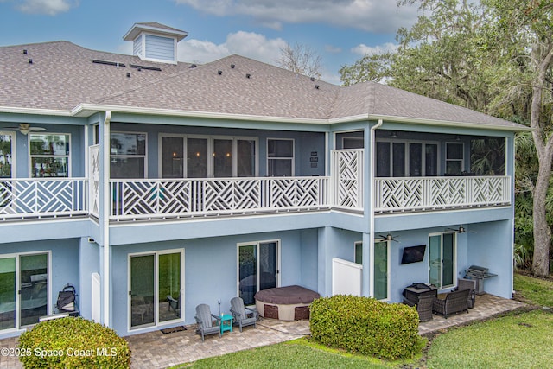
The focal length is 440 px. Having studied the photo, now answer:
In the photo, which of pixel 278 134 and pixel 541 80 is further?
pixel 541 80

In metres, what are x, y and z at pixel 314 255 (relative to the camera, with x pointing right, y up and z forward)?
(1.15, -2.11, 13.06)

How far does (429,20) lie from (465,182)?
15.5 meters

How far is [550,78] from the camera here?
1861 cm

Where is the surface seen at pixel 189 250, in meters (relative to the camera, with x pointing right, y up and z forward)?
(-2.35, -1.78, 11.88)

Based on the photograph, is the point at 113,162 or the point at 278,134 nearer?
the point at 113,162

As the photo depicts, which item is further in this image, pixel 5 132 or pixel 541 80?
pixel 541 80

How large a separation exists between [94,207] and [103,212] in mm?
1044

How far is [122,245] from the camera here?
10969 mm

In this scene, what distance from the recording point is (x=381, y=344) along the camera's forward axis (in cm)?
980

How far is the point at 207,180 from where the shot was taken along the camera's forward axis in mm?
10875

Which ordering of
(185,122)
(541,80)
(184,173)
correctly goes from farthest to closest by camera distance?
(541,80) → (184,173) → (185,122)

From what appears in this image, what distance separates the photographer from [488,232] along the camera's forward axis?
49.6ft

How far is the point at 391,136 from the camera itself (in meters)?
14.6

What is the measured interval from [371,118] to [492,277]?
801 cm

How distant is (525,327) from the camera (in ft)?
38.7

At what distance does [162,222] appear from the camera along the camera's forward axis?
400 inches

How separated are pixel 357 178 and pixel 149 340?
6699mm

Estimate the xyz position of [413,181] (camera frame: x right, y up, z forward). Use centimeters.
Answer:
(389, 10, 1246)

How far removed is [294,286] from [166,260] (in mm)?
4043

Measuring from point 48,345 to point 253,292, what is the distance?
6.09 metres

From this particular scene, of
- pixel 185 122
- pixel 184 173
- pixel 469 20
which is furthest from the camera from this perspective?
pixel 469 20

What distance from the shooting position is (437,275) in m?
15.2
